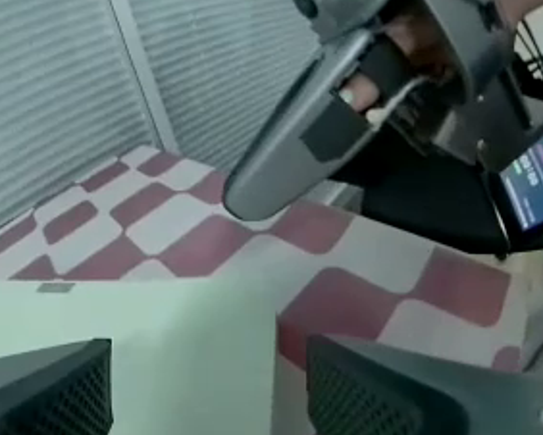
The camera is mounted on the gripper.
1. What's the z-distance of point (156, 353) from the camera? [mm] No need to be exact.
137
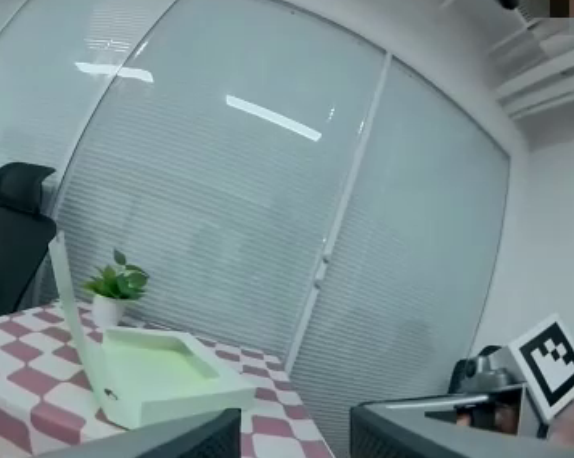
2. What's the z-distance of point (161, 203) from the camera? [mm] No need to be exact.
868
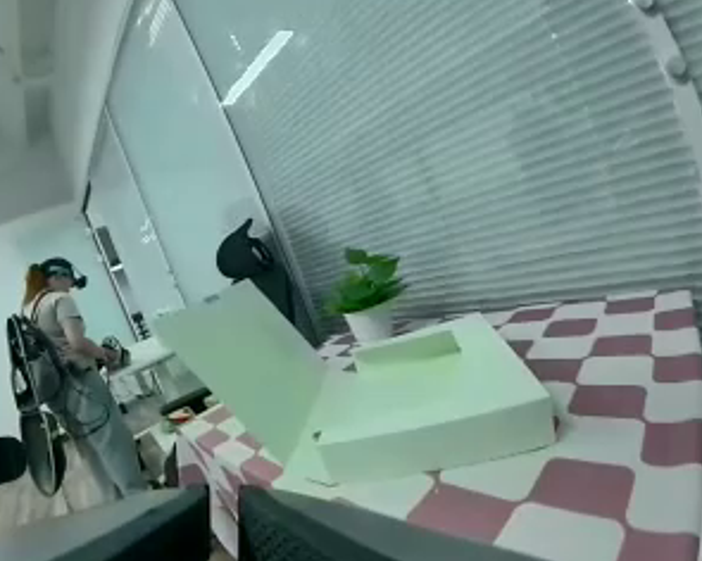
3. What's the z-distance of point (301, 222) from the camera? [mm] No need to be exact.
1147
